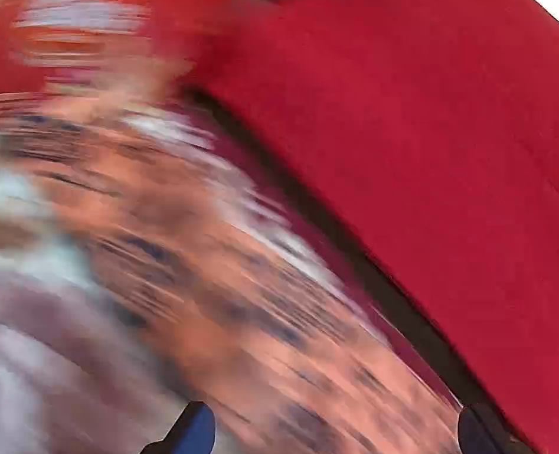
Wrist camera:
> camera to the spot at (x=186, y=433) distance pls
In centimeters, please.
about 9.0 centimeters
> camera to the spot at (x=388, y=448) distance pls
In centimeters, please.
about 17.9 centimeters
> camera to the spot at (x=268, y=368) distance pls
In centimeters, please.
about 17.1 centimeters
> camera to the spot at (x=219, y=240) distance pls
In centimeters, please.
about 21.5 centimeters
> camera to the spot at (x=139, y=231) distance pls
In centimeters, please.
about 18.3 centimeters
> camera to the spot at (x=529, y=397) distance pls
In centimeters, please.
about 36.7 centimeters
